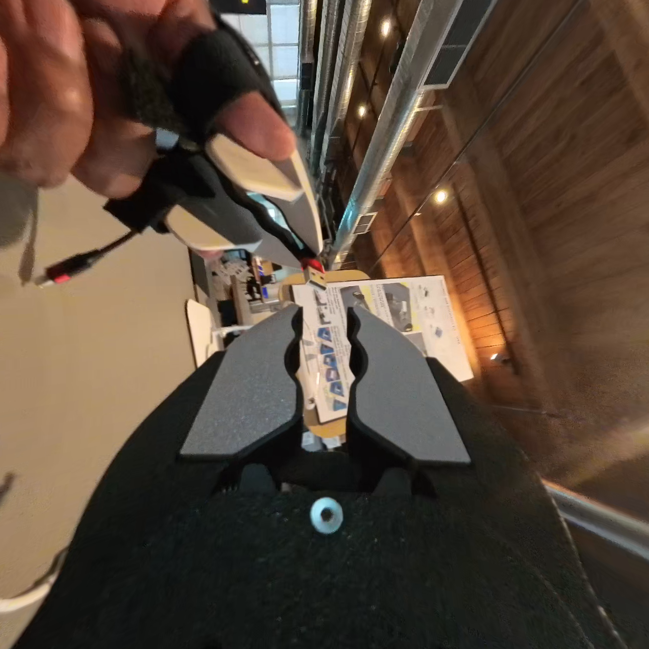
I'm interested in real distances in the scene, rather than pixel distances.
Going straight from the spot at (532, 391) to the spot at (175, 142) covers 373.4 centimetres.
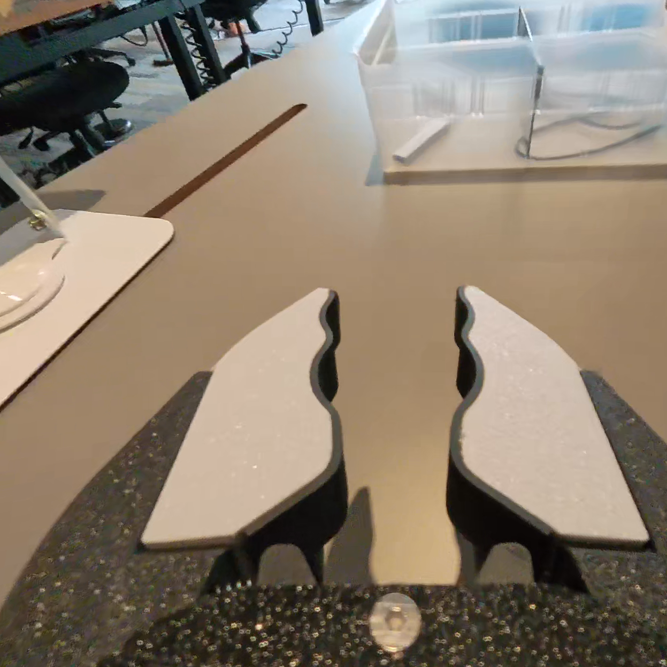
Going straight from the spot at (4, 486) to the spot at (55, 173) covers 237.3 centimetres.
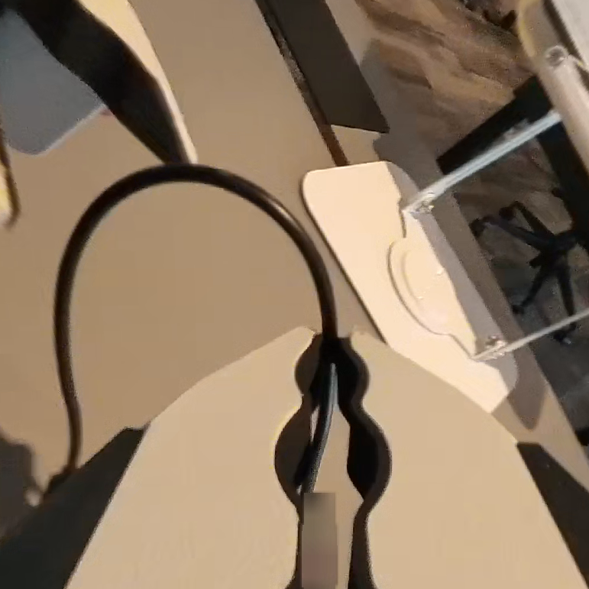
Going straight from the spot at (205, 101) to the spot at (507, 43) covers 438.7 centimetres.
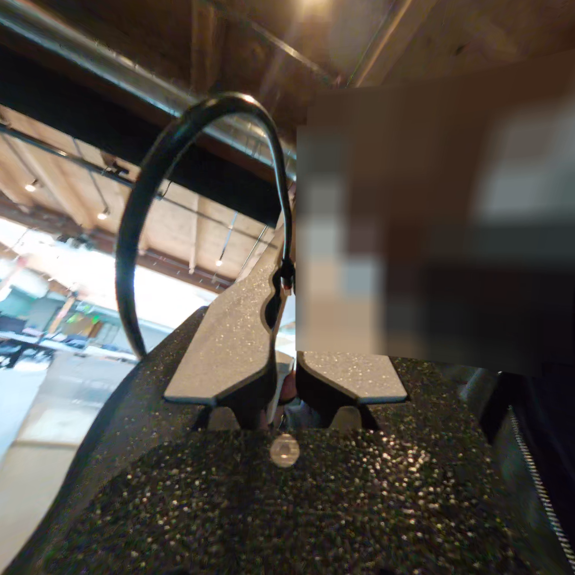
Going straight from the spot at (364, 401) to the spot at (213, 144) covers 282.1 centimetres.
